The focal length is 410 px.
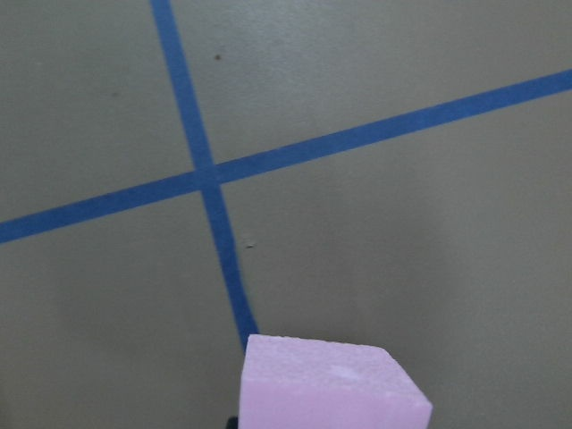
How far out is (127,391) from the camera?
21.4 centimetres

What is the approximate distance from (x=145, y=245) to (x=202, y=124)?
0.070 metres

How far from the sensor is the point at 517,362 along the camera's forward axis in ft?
0.704

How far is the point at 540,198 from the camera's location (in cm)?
21.9

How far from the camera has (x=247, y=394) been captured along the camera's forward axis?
13.4 cm

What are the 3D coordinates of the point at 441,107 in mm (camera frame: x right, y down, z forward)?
(82, -56, 218)

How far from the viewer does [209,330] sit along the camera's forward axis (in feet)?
0.713

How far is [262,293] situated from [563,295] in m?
0.160

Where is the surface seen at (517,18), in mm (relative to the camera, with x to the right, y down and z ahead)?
(126, -106, 222)

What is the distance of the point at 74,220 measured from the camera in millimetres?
216

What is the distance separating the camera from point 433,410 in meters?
0.214

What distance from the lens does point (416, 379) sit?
0.214 metres

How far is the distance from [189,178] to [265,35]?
0.087m

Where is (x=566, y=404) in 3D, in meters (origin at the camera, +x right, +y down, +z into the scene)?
(0.148, 0.101, 0.216)

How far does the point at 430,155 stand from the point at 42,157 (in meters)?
0.206

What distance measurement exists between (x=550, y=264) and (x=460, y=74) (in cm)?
11.2

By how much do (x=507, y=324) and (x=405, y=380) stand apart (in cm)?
10.2

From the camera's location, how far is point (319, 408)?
13.3 centimetres
